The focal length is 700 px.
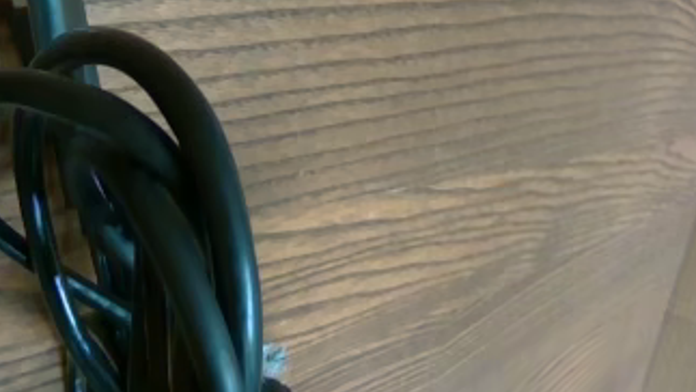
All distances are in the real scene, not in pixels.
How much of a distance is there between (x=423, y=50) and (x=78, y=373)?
0.175 metres

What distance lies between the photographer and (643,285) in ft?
2.539

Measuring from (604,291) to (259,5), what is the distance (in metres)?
0.524

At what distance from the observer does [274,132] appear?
0.703 feet

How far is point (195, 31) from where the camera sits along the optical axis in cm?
17.5

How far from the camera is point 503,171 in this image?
37.7 cm

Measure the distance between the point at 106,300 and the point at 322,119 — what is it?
10.7 centimetres

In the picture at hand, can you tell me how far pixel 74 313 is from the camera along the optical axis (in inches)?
5.74

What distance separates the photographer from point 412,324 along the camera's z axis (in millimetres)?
341

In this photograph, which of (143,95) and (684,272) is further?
(684,272)

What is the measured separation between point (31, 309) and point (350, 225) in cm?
13.3

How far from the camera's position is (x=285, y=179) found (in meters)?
0.226

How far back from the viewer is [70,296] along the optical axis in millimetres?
144

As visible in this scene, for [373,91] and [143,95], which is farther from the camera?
[373,91]

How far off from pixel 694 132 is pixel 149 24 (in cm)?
70.5

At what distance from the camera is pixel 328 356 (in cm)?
28.6

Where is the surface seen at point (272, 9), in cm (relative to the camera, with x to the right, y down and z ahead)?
(-2.2, -5.3, 19.7)

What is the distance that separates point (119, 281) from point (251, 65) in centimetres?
7.8

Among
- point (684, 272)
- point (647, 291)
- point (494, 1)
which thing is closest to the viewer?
point (494, 1)

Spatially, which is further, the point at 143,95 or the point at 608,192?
the point at 608,192

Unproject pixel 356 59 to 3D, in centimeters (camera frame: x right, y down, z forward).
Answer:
(0.2, -4.6, 23.9)

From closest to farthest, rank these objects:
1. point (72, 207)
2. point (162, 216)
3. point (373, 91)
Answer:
point (162, 216), point (72, 207), point (373, 91)

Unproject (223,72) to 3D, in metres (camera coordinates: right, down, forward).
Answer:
(-0.035, -0.034, 0.189)
